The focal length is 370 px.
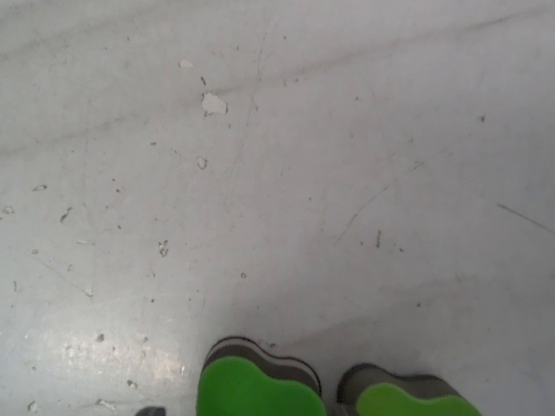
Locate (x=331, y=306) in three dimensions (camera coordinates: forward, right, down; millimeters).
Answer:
(122, 17, 30)

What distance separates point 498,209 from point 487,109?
0.030 metres

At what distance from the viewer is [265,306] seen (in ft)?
0.400

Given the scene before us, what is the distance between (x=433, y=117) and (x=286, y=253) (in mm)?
62

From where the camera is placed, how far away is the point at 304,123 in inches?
4.84

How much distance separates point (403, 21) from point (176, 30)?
7.3 cm

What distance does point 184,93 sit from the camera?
0.122 m

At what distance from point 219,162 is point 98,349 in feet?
0.234

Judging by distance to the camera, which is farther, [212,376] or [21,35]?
[21,35]

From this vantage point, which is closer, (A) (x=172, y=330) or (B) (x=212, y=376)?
(B) (x=212, y=376)

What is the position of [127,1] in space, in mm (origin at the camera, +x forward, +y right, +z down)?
(122, -51, -64)

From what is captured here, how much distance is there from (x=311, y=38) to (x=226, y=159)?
0.046m

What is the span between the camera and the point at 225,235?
122mm

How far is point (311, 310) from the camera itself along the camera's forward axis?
4.81 inches

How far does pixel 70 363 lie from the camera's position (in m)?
0.120

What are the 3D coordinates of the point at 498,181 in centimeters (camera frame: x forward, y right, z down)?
(12.4, 6.9, -0.8)

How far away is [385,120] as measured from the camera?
123 millimetres

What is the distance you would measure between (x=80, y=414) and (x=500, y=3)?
185mm

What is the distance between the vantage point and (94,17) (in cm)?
12.2

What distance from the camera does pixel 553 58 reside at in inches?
4.90

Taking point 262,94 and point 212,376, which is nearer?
point 212,376
